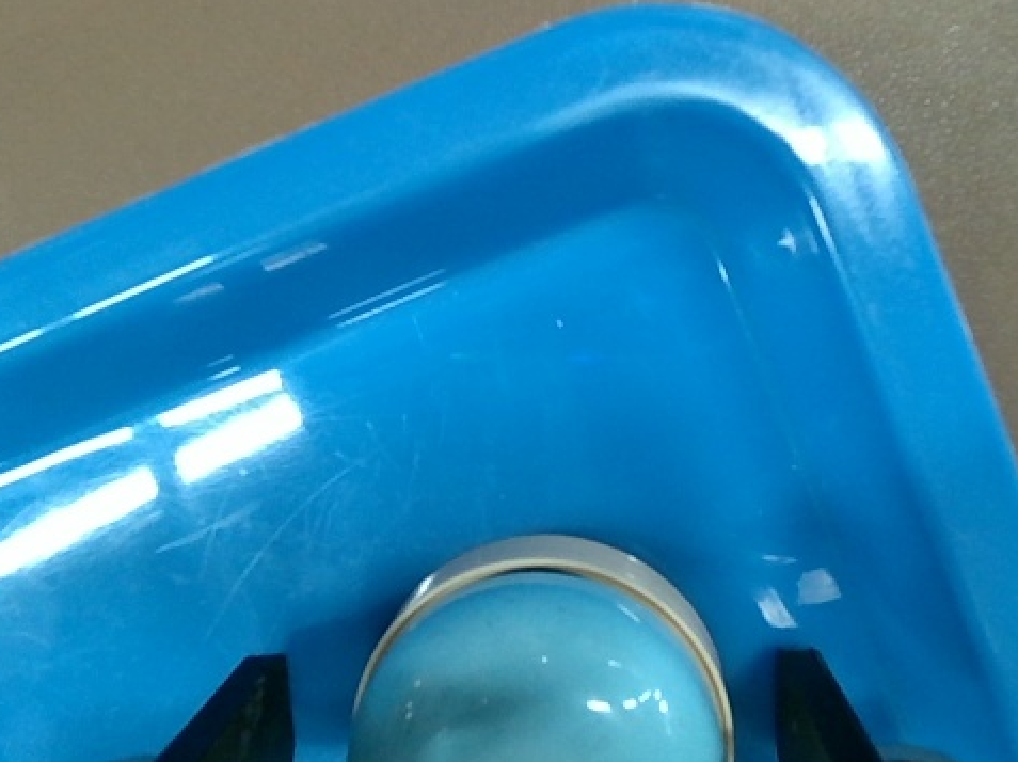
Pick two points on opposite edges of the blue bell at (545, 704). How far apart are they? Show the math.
True size: about 5.9 cm
Endpoints: (355, 704), (730, 704)
Size in pixels = 730 - 355 = 375 px
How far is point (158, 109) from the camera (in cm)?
14.9
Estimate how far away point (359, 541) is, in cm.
14.7
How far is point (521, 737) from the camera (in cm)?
11.1
